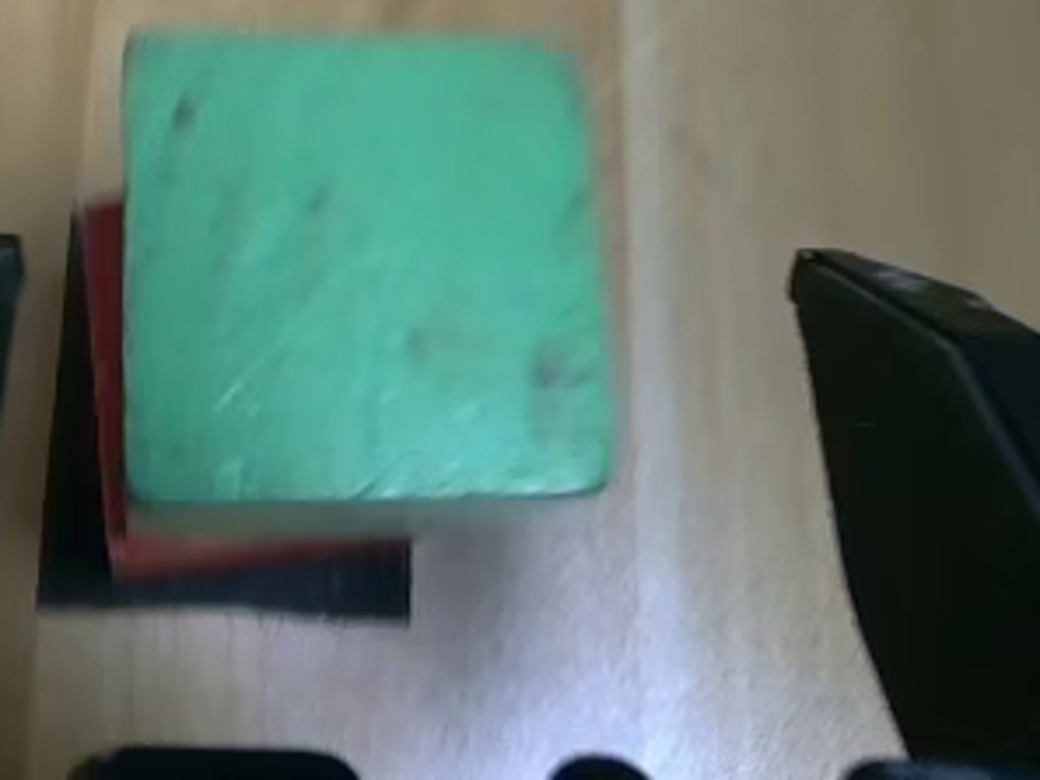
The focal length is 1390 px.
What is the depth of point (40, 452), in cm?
18.7
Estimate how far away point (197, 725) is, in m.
0.177
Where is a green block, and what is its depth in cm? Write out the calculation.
Pixel: (369, 344)
Opposite edges: (129, 287), (605, 282)
Apparent span = √((605 − 129)² + (287 − 282)²) = 476 px
Actual span ≈ 4.1 cm
Distance from the camera = focal length × actual span / apparent span = 1390 × 4.1 / 476 = 12.0 cm
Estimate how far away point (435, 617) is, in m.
0.185
